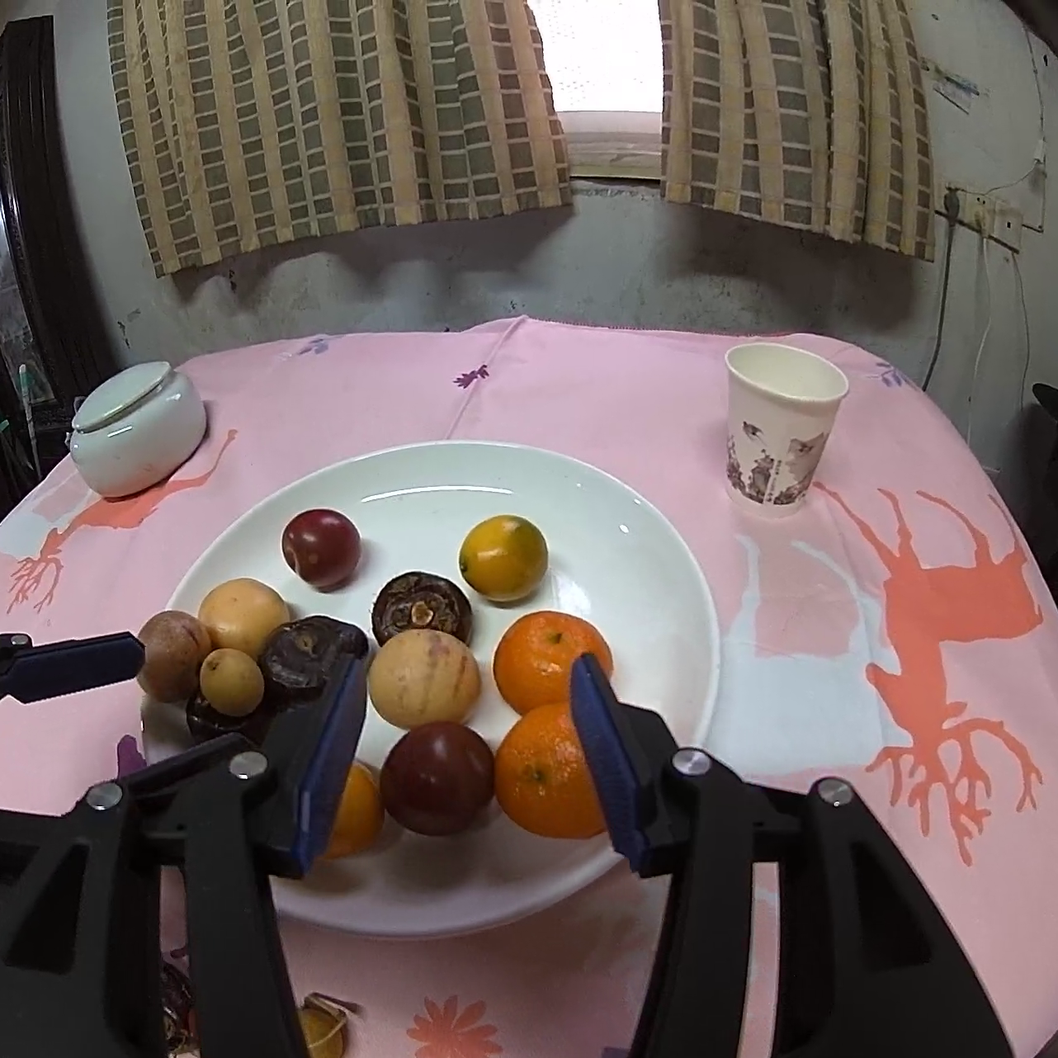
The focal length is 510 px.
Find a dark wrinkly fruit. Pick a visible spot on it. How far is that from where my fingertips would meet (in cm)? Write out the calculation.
Where the fingertips would meet: at (475, 679), depth ≈ 12.9 cm
Dark wrinkly fruit: at (415, 601), depth ≈ 21.6 cm
Ahead = object depth − fingertip depth = 21.6 − 12.9 = 8.7 cm
Right of the fingertips ≈ -2.5 cm
Down from the fingertips ≈ -1.0 cm
Total distance = √(ahead² + right² + down²) = √(8.7² + (-2.5)² + (-1.0)²) = 9.1 cm
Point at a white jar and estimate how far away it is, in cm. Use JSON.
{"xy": [139, 426], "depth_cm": 34.8}
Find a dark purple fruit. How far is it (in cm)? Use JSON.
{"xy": [437, 776], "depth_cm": 14.5}
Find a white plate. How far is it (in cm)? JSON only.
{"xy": [621, 568], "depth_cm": 23.5}
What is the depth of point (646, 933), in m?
0.13
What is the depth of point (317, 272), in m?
0.92
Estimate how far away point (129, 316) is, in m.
1.10
